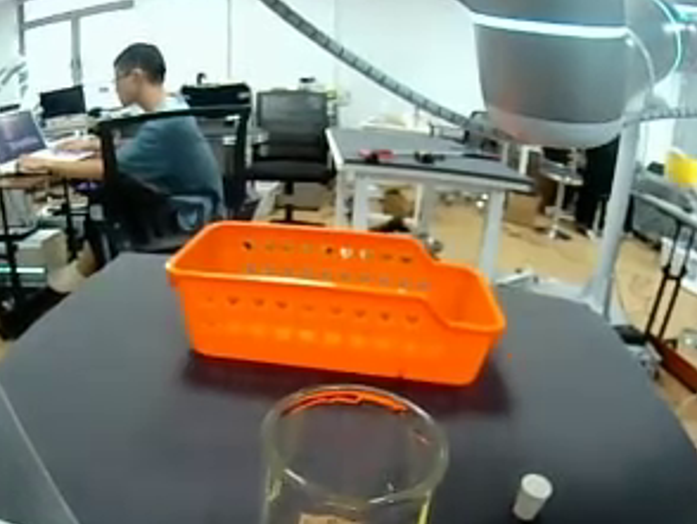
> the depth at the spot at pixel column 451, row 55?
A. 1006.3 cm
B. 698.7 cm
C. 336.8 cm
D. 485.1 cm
D
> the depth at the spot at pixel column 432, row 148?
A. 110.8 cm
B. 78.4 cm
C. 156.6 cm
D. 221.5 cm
D
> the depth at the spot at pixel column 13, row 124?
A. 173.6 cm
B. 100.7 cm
A
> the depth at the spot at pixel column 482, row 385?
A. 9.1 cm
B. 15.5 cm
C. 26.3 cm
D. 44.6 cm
D
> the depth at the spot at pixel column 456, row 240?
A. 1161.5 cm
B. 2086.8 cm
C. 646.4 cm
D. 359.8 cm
D
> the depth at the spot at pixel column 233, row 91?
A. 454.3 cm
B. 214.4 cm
B
